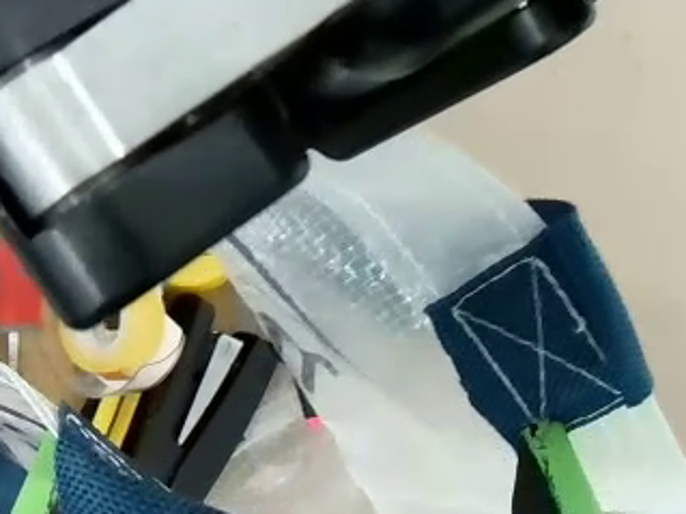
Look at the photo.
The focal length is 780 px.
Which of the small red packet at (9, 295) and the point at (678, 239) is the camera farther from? Probably the point at (678, 239).
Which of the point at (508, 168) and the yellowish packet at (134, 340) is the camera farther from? Probably the point at (508, 168).
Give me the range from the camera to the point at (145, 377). Close to 35.8cm.
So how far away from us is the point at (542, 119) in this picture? 47.3cm.
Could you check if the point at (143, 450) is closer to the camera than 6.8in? no
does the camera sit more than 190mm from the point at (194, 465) yes
